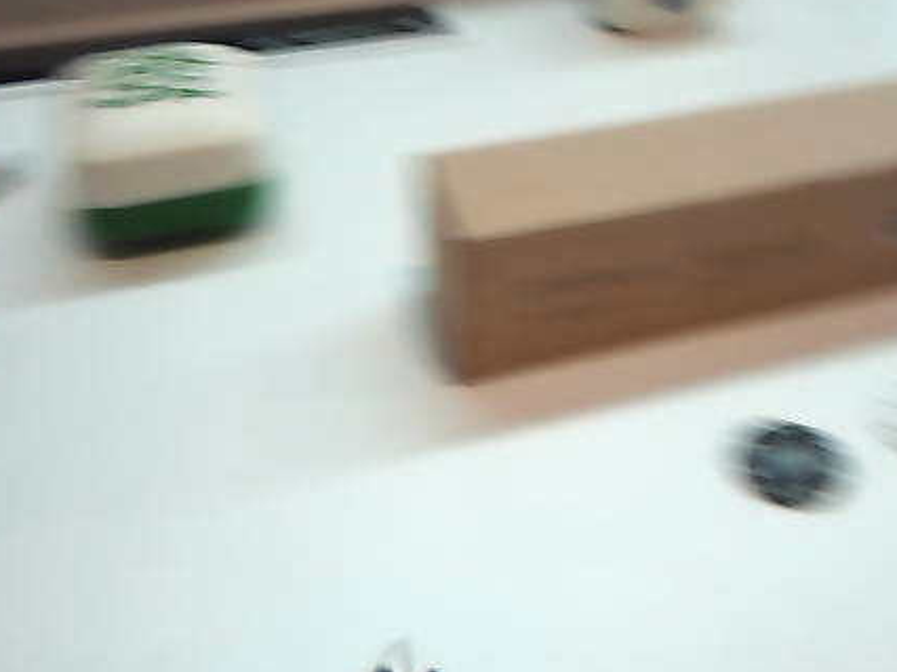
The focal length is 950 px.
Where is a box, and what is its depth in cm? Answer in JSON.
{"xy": [584, 241], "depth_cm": 33.7}
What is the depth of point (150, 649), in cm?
28.1
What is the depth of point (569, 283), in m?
0.348
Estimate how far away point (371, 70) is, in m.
0.563
